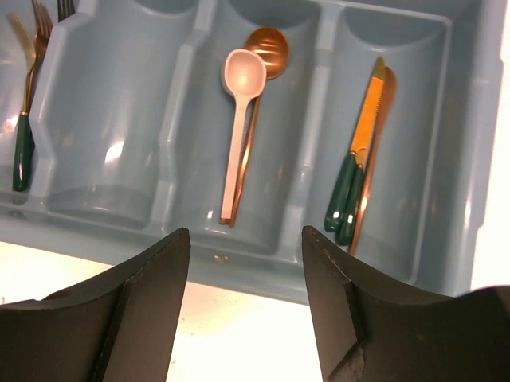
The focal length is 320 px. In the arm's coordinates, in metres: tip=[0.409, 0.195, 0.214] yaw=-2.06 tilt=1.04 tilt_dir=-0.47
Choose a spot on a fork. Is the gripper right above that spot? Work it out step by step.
Fork: at (24, 150)
Where the gripper would land: (259, 239)
Error right in the picture ≈ -0.257 m
Error up in the picture ≈ 0.099 m
Picture right, in the arm's axes = (cos(yaw), sin(yaw)) = (cos(-2.06), sin(-2.06)) = (-0.470, -0.883)
Picture up, in the arm's axes = (-sin(yaw), cos(yaw)) = (0.883, -0.470)
Move = error right * picture right + error up * picture up = -0.257 * (-0.470, -0.883) + 0.099 * (0.883, -0.470) = (0.208, 0.180) m
New position = tip + move = (0.409, 0.195) + (0.208, 0.180) = (0.617, 0.375) m
Length of the move = sqrt(0.208^2 + 0.180^2) = 0.275 m
Lined up (within 0.02 m)? 0.275 >= 0.02, so no
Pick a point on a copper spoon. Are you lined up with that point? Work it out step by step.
Copper spoon: at (390, 85)
Where the gripper would land: (259, 239)
Error right in the picture ≈ 0.143 m
Error up in the picture ≈ 0.160 m
Picture right, in the arm's axes = (cos(yaw), sin(yaw)) = (cos(-2.06), sin(-2.06)) = (-0.470, -0.883)
Picture up, in the arm's axes = (-sin(yaw), cos(yaw)) = (0.883, -0.470)
Move = error right * picture right + error up * picture up = 0.143 * (-0.470, -0.883) + 0.160 * (0.883, -0.470) = (0.074, -0.201) m
New position = tip + move = (0.409, 0.195) + (0.074, -0.201) = (0.483, -0.006) m
Length of the move = sqrt(0.074^2 + (-0.201)^2) = 0.214 m
Lined up (within 0.02 m)? 0.214 >= 0.02, so no
